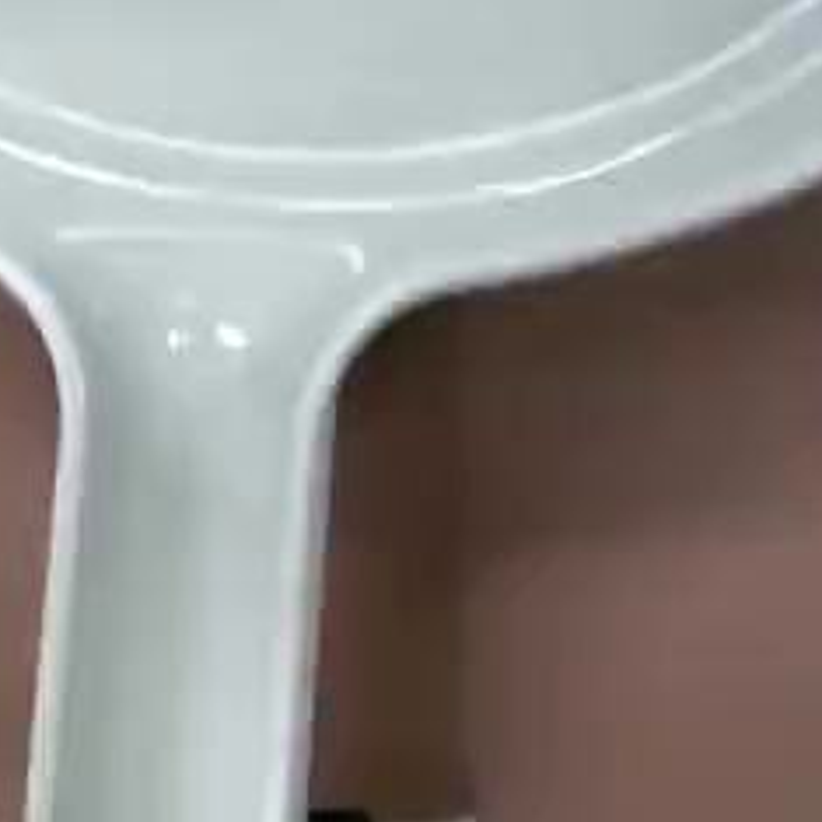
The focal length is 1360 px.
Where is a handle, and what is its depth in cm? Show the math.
Position in the image: (204, 351)
Endpoints: (36, 726), (305, 741)
Apparent span = √((305 − 36)² + (741 − 726)²) = 269 px
Actual span ≈ 3.0 cm
Distance from the camera = focal length × actual span ÷ apparent span = 1360 × 3.0 ÷ 269 = 15.2 cm
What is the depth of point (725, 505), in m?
0.204
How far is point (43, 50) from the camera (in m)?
0.209
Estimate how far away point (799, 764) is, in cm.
20.8
